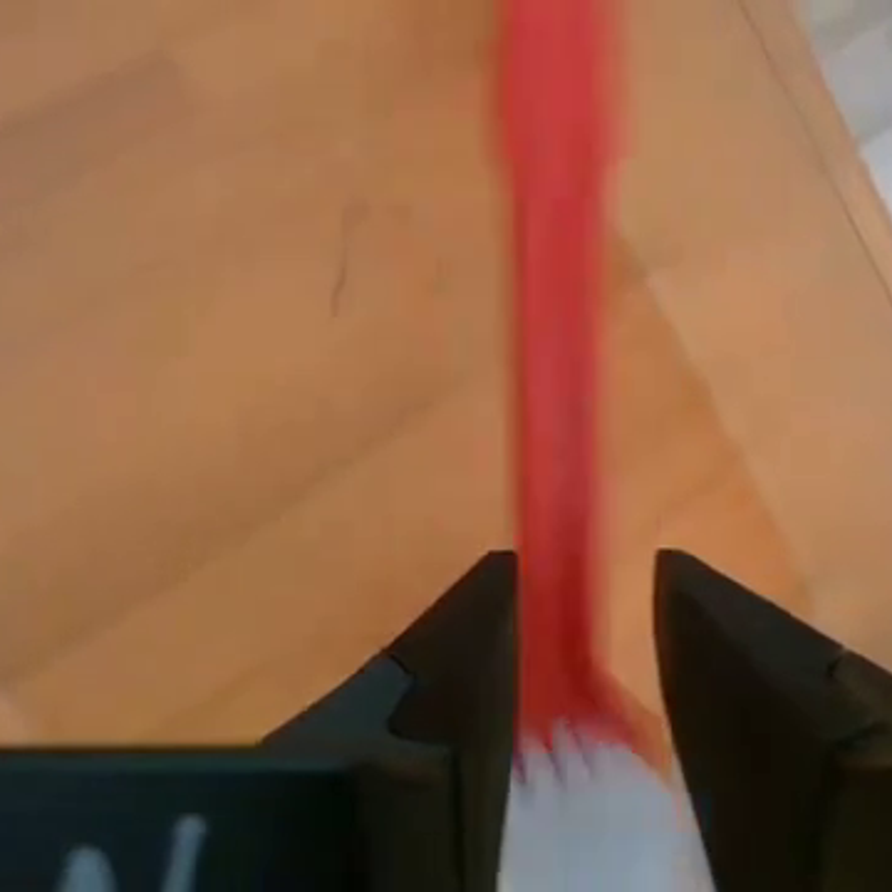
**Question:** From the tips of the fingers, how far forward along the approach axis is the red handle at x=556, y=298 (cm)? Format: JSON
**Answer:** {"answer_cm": 9.5}

